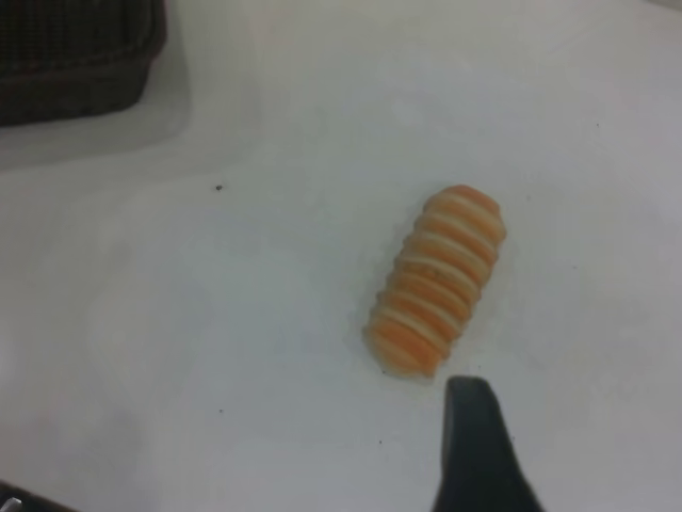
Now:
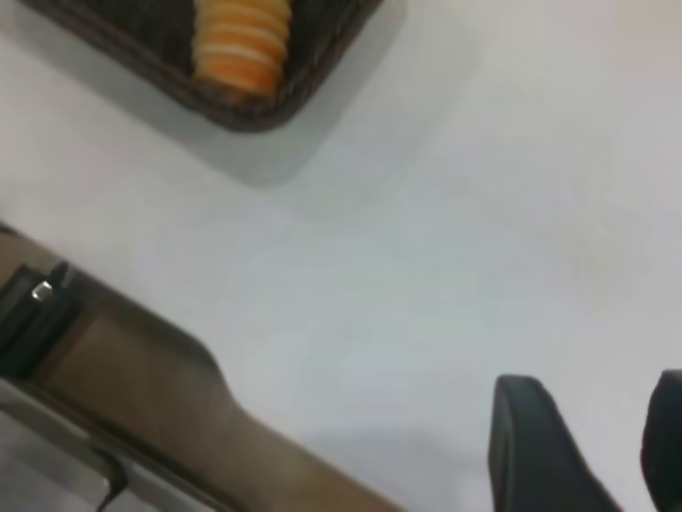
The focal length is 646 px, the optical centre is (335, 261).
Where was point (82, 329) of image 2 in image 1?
out of view
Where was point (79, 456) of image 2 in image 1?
out of view
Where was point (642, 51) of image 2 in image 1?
[542, 161]
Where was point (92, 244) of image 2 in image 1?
[26, 455]
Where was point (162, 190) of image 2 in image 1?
[95, 382]
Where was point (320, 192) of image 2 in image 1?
[259, 351]
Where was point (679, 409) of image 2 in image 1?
on the gripper
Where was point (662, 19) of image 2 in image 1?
[554, 129]
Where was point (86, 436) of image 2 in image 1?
out of view
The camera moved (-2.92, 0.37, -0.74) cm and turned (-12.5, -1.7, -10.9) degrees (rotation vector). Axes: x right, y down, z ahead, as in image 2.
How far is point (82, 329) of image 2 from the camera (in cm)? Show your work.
In image 1: out of view, so can't triangulate
Estimated depth ≈ 124.1 cm
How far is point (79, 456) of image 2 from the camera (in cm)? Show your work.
In image 1: out of view, so can't triangulate
Estimated depth ≈ 70.2 cm
